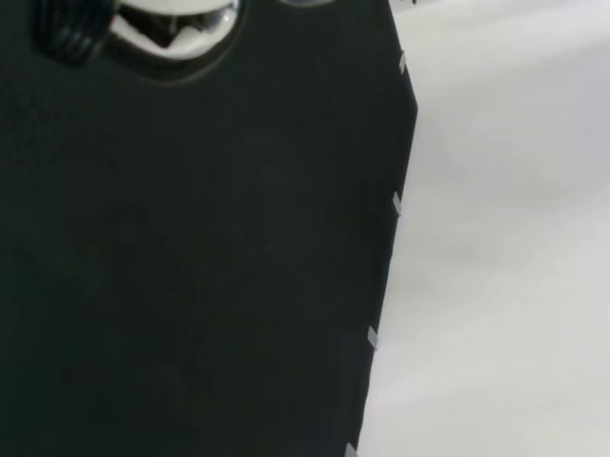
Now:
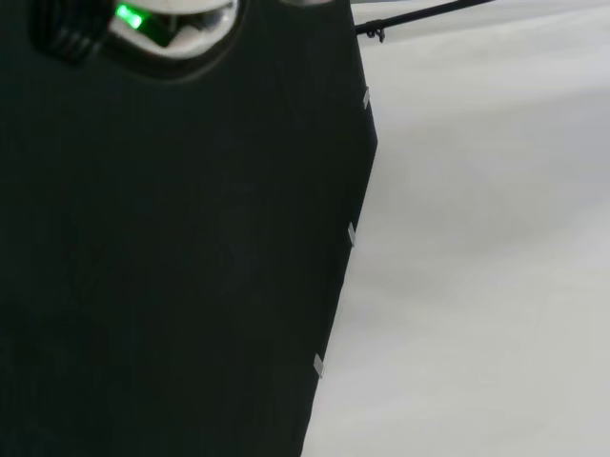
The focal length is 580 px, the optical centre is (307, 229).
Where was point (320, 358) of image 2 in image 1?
[374, 331]
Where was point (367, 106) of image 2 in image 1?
[404, 71]
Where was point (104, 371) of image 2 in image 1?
[157, 349]
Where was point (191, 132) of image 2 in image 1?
[223, 108]
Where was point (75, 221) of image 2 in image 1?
[116, 202]
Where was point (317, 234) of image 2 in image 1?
[361, 206]
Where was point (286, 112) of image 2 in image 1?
[319, 83]
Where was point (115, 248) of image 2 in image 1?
[158, 228]
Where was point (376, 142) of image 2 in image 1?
[415, 108]
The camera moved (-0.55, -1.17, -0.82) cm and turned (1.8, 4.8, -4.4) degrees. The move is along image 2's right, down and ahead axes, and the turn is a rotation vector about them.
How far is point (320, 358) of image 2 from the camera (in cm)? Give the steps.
In image 1: (374, 331)
Lens distortion: small
Corrected for the turn = (374, 331) rotated by (-1.8, -4.8, 4.4) degrees = (317, 352)
Disparity in y = 352 - 358 = -6 px, too small to triangulate
Depth ~ 84.1 cm
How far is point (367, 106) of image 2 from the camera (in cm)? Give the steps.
In image 1: (404, 71)
Lens distortion: small
Corrected for the turn = (404, 71) rotated by (-1.8, -4.8, 4.4) degrees = (365, 98)
Disparity in y = 98 - 106 = -8 px, too small to triangulate
Depth ~ 105.6 cm
